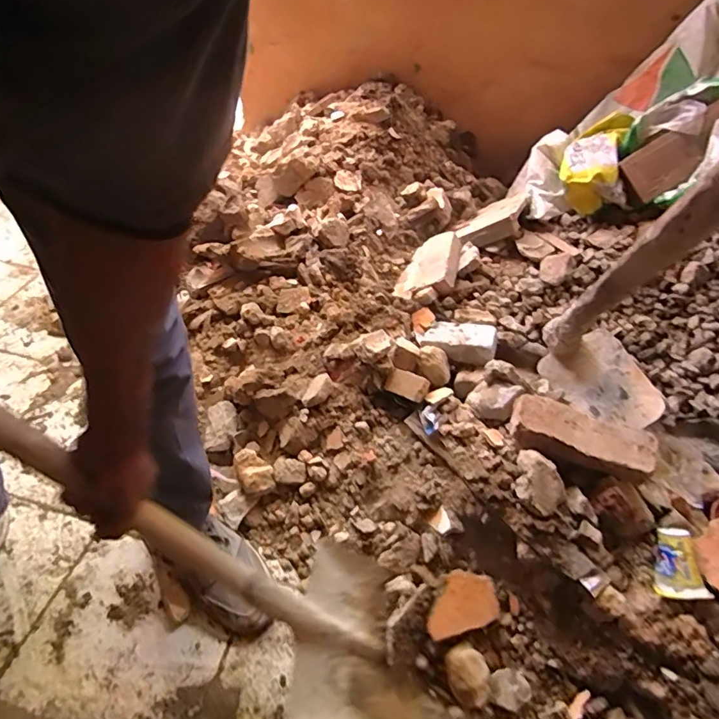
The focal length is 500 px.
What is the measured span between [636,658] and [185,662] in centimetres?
64.5

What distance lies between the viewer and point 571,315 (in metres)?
0.883

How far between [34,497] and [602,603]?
953mm

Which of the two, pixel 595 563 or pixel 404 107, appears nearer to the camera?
pixel 595 563

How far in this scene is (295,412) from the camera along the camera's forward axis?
96.9 cm

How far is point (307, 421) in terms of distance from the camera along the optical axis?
0.947m

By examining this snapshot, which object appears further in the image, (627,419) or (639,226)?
(639,226)

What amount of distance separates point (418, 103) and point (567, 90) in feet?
1.421

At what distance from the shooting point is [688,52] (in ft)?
3.677

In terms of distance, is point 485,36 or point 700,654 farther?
point 485,36

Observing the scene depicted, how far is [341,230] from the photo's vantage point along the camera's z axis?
3.637 feet

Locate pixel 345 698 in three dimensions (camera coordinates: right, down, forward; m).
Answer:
(-0.021, 0.447, 0.726)

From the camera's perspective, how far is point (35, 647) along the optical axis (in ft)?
2.515

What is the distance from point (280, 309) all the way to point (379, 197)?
15.47 inches

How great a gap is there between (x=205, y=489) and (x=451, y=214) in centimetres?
91.1

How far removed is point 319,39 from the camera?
4.757 feet

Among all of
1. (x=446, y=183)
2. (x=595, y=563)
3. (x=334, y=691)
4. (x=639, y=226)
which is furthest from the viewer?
(x=446, y=183)

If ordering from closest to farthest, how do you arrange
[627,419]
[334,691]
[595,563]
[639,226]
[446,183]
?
[334,691], [595,563], [627,419], [639,226], [446,183]

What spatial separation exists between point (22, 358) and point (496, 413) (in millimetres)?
1052

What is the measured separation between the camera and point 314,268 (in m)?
1.072

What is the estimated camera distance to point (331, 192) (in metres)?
1.203

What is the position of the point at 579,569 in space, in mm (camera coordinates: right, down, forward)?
(318, 297, 779)

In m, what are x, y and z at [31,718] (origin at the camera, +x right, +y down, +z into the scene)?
(-0.446, 0.478, 0.713)
